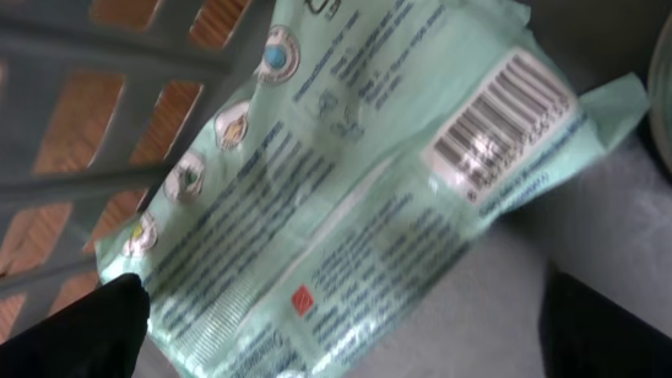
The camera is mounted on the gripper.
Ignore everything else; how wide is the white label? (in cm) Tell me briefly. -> It measures about 1.5 centimetres.
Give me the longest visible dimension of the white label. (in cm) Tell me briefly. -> I'd guess 2.8 centimetres.
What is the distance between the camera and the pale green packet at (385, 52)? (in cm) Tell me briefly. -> Approximately 8.5 centimetres.
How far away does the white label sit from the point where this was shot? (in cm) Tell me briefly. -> That's 7.6 centimetres.
